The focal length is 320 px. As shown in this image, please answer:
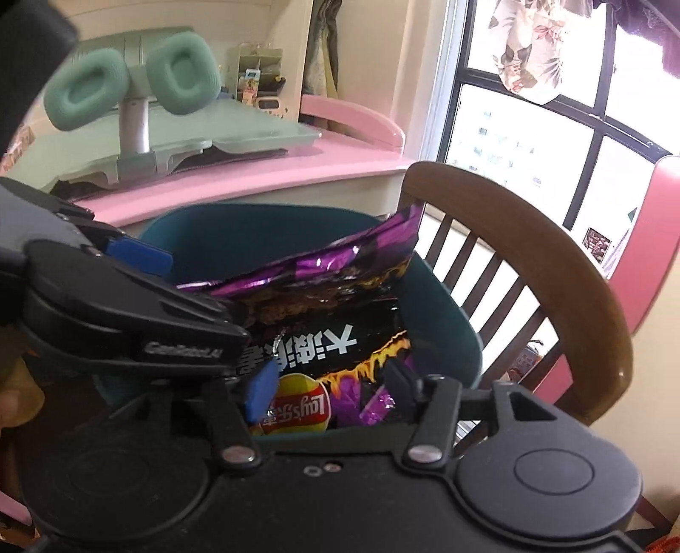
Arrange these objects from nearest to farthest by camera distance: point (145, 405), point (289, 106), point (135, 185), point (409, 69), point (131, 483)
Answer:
point (131, 483) < point (145, 405) < point (135, 185) < point (409, 69) < point (289, 106)

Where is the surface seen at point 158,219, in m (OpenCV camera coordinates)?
(-0.144, -0.056, 0.224)

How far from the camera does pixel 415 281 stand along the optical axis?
0.835 ft

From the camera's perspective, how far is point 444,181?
0.43 m

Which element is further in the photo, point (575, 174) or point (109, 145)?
point (575, 174)

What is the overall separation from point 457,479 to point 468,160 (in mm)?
2516

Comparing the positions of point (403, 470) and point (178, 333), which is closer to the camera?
point (403, 470)

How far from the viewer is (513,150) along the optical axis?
71.40 inches

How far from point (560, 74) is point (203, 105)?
1689mm

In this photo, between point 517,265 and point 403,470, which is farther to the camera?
point 517,265

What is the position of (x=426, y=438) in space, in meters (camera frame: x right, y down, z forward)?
(0.020, 0.033, 0.062)

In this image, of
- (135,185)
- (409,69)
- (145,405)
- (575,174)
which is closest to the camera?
(145,405)

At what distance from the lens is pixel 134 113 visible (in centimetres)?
23.3

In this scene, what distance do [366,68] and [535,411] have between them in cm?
77.3

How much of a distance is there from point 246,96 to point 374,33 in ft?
1.11

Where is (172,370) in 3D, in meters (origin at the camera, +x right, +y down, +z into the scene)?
(-0.049, 0.025, 0.084)

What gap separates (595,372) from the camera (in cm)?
17.3

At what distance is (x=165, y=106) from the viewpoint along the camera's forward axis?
23.1cm

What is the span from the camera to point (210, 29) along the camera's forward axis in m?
0.55

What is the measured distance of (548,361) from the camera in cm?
26.0

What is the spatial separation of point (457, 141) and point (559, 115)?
86.5cm

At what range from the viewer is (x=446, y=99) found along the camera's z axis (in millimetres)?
642

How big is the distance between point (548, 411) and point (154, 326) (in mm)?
111
